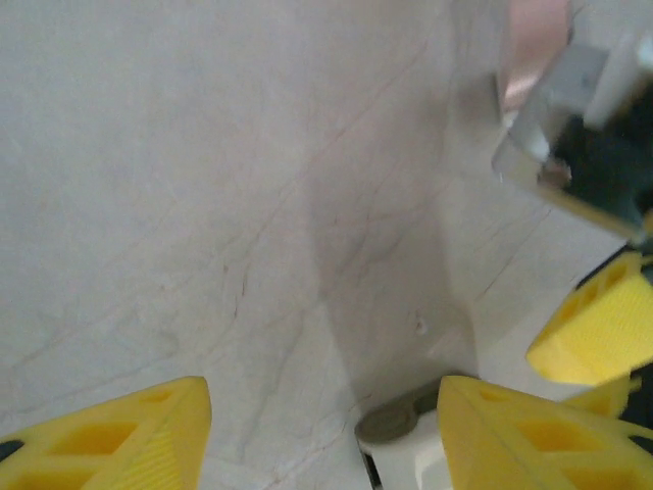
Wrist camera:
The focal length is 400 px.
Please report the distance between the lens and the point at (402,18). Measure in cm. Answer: It's roughly 18.3 cm from the lens.
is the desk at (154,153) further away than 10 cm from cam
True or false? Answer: true
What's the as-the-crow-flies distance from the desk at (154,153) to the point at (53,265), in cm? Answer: About 5.6 cm apart.
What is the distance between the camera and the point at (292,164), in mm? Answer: Roughly 169 mm.
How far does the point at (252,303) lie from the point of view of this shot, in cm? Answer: It's roughly 16.3 cm from the lens.
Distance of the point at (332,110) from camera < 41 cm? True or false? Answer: true
